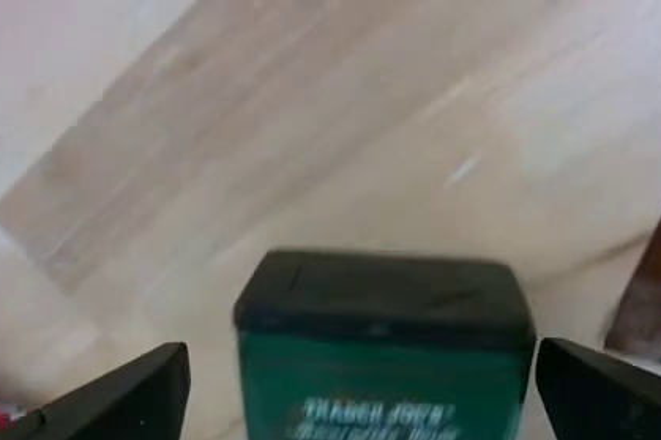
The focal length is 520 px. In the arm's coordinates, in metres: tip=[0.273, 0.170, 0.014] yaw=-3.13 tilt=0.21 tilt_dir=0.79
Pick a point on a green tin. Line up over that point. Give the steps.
Green tin: at (380, 401)
Where the gripper would land: (377, 367)
Gap right in the image ≈ 0.002 m
Gap up in the image ≈ -0.001 m
Image right, in the arm's axes = (cos(yaw), sin(yaw)) = (cos(-3.13), sin(-3.13)) = (-1.000, -0.012)
Image up, in the arm's axes = (-sin(yaw), cos(yaw)) = (0.012, -1.000)
Move = gap right × image right + gap up × image up = 0.002 × (-1.000, -0.012) + (-0.001) × (0.012, -1.000) = (-0.002, 0.001) m
Target = tip + move = (0.273, 0.170) + (-0.002, 0.001) = (0.271, 0.171) m
Distance to move = √((-0.002)² + 0.001²) = 0.002 m
Lined up before moving (within 0.02 m)? 0.002 < 0.02, so yes
